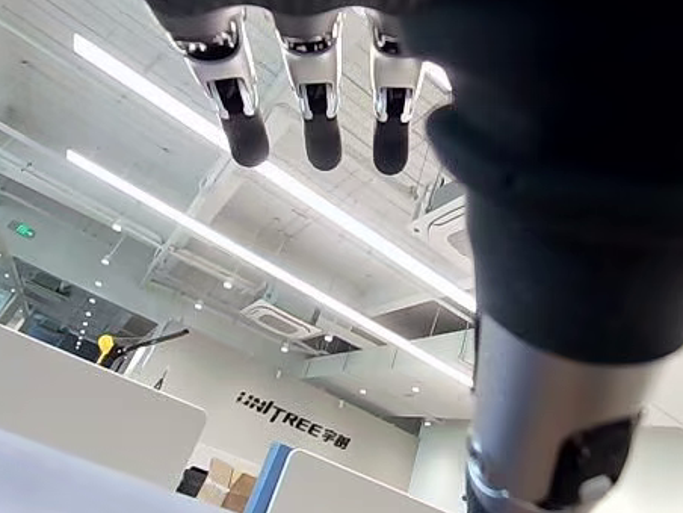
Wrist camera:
pixel column 600, row 422 z-depth - 6.6 cm.
depth to pixel column 387, row 3 - 6.7 cm.
proximity winner pixel column 301, row 12 vs pixel column 494, row 229 - Pixel column 494, row 229.
dist pixel column 387, row 3 to pixel column 301, row 12 - 2.3 cm.
direct distance pixel column 600, row 422–pixel column 432, row 37 - 6.1 cm.
d(pixel column 505, row 301, pixel column 494, row 229) - 1.0 cm.
